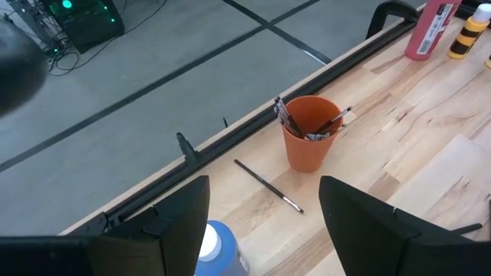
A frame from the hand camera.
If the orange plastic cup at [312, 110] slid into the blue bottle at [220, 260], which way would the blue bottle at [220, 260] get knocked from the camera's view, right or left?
left
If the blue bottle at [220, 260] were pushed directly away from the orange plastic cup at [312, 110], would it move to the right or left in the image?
left
